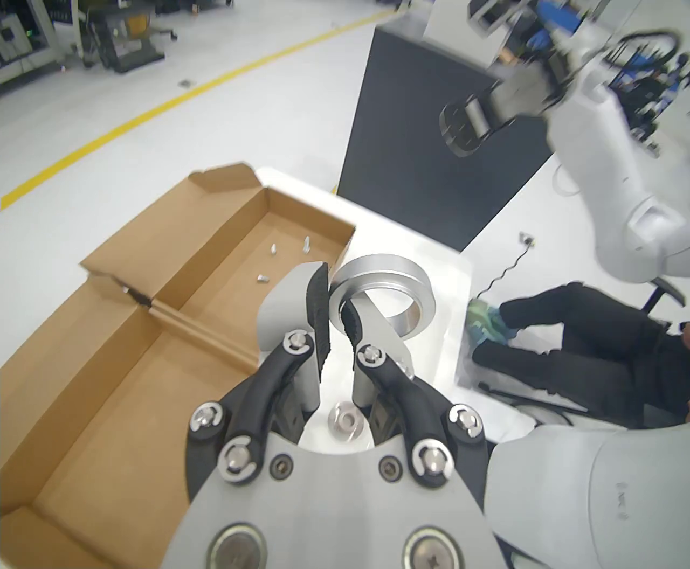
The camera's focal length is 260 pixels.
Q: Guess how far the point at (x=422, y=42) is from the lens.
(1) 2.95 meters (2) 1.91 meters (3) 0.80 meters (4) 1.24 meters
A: (3)
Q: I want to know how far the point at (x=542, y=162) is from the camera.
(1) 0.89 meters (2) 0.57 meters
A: (1)
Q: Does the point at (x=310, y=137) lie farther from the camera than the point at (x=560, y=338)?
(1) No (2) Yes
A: (2)
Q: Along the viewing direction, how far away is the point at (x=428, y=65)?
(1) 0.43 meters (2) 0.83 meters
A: (2)
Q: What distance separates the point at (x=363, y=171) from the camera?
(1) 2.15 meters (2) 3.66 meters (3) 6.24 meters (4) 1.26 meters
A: (4)
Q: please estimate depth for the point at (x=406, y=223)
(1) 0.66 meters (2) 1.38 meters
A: (2)
